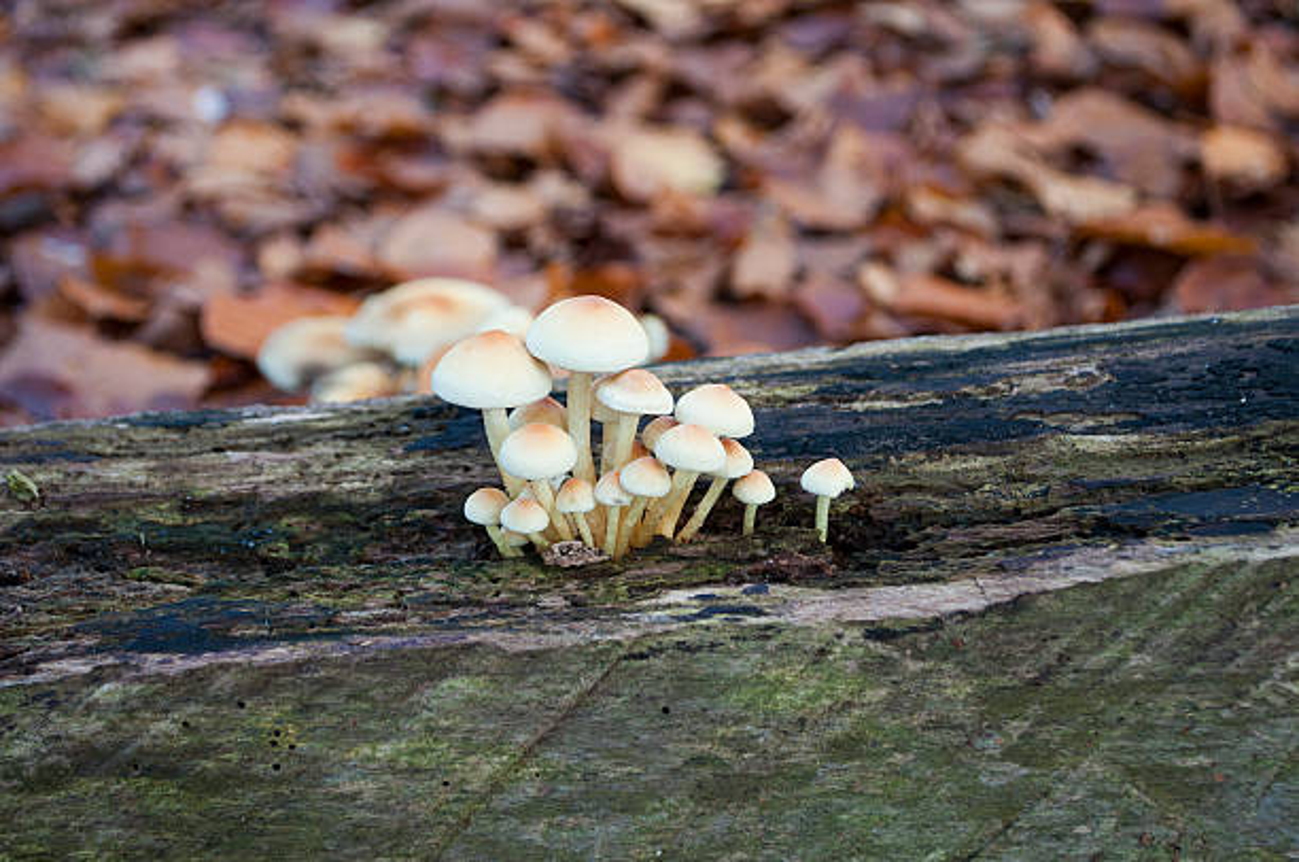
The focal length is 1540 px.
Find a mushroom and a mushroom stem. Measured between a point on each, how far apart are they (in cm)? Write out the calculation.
Mushroom: at (586, 355), depth: about 38.1 cm
Mushroom stem: at (580, 423), depth: about 41.8 cm
Difference across the image: about 1.7 cm
Depth difference = 41.8 - 38.1 = 3.7 cm
Total distance = sqrt(difference across the image^2 + depth difference^2) = sqrt(1.7^2 + 3.7^2) = 4.1 cm
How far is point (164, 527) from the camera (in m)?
0.419
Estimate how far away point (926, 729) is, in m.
0.343
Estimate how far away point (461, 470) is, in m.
0.444
